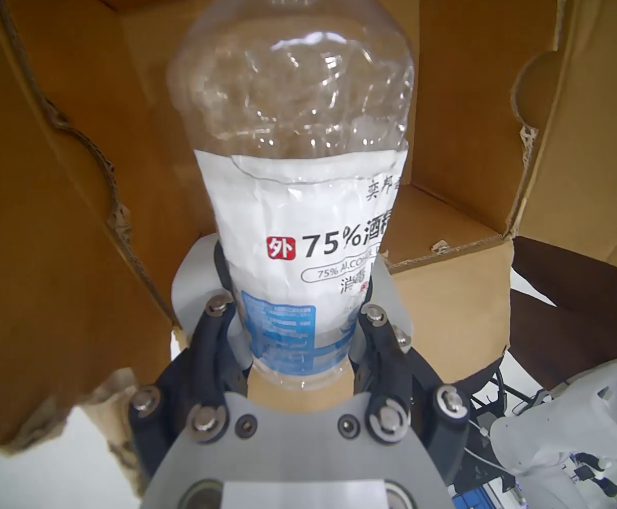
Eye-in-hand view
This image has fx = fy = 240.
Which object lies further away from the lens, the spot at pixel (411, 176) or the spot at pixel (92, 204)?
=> spot at pixel (411, 176)
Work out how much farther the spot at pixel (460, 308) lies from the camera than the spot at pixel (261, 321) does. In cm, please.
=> 12.6
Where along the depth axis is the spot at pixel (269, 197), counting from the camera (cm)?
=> 6.1
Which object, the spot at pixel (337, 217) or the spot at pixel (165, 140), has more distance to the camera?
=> spot at pixel (165, 140)
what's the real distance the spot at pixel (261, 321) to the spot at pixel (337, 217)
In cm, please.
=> 5.0
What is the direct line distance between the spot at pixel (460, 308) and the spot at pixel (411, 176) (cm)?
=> 19.2
